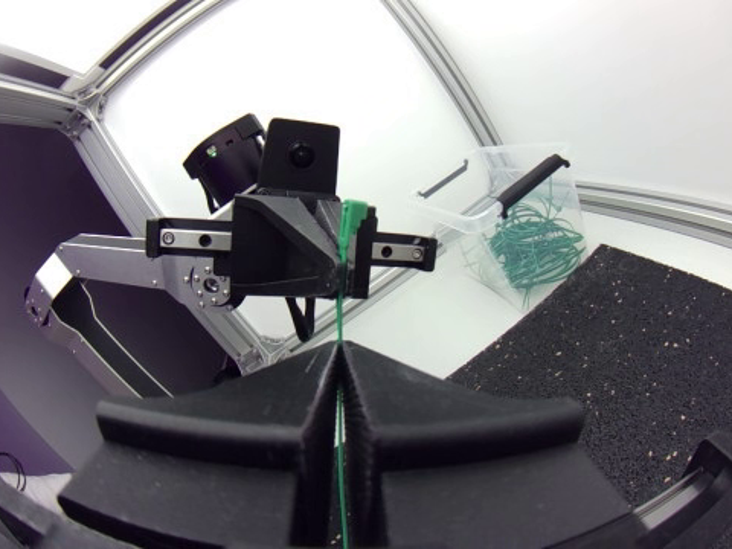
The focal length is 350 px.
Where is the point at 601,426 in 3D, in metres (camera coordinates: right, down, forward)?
(0.216, 0.140, 0.240)

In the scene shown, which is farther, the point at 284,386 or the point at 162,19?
the point at 162,19

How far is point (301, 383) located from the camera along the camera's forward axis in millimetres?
67

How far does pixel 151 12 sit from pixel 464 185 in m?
0.806

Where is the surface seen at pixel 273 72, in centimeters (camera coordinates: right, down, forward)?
(-18.8, -42.1, 61.6)

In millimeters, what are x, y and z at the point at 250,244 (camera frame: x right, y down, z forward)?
(-52, -13, 152)

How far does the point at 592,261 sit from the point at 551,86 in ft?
0.990

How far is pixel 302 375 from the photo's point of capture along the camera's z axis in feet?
0.237

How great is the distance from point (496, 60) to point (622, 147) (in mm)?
290

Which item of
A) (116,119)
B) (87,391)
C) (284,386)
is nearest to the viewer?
(284,386)

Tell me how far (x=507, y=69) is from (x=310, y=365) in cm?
66.5

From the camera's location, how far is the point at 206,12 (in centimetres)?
53.1

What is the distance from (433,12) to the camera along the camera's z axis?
0.566 meters

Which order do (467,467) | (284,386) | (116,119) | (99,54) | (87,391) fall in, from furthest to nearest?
(87,391)
(116,119)
(99,54)
(284,386)
(467,467)

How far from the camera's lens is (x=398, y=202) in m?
0.749

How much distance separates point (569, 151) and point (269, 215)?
0.387 m

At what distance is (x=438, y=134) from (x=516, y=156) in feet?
0.884

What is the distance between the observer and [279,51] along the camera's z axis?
0.604m

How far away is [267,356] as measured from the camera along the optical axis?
74.3cm

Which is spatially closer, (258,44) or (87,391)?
(258,44)

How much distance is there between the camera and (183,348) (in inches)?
54.11

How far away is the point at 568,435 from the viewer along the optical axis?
0.038 metres

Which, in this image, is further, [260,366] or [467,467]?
[260,366]
